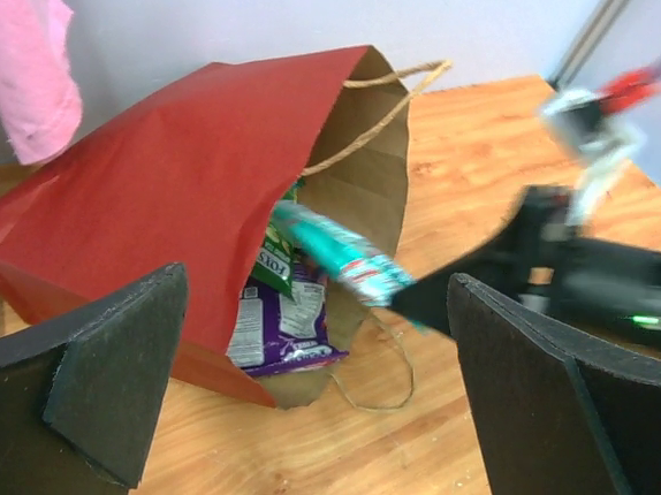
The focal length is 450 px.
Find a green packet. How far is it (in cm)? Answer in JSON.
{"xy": [273, 265], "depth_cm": 43.2}
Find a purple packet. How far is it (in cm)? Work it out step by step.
Pixel: (281, 336)
Endpoints: (268, 287), (292, 371)
Size in the image = sqrt((292 - 268)^2 + (371 - 287)^2) = 87 px
Physical size ≈ 8.0 cm
Distance = focal length * physical size / size in the image = 450 * 8.0 / 87 = 41.4 cm
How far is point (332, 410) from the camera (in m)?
0.412
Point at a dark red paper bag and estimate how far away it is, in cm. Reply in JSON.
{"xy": [179, 181], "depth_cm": 30.7}
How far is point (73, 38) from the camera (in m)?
0.444
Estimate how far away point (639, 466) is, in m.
0.063
